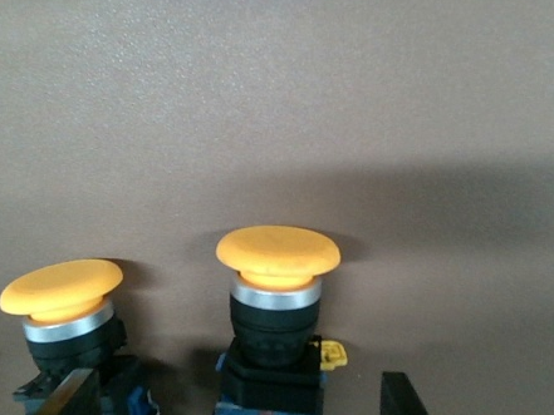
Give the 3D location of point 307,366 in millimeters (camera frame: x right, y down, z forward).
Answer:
(10, 52, 157)

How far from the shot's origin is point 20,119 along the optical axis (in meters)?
0.177

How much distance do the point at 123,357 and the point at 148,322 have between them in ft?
0.055

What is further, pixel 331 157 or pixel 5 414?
pixel 5 414

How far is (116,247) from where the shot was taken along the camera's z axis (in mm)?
182

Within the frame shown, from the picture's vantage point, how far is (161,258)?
0.180 metres

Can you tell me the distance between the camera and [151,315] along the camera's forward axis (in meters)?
0.185

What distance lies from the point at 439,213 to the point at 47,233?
0.472ft

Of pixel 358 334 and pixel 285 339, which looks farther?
pixel 358 334

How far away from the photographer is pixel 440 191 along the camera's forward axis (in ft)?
0.544

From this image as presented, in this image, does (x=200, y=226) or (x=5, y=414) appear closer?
(x=200, y=226)

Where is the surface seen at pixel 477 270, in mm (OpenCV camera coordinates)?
(70, 22, 169)

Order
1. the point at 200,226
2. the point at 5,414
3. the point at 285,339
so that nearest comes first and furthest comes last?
the point at 285,339
the point at 200,226
the point at 5,414

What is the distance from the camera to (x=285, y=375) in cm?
15.5

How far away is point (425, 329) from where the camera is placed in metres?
0.174

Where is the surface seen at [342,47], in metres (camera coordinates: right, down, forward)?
(0.022, -0.053, 0.161)

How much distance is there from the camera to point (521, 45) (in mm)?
155

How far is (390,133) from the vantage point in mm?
164

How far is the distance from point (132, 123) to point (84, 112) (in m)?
0.018

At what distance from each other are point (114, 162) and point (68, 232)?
0.033m

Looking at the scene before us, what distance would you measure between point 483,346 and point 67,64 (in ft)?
0.588

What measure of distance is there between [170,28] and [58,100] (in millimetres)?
49

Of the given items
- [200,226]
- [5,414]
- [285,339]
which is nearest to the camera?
[285,339]
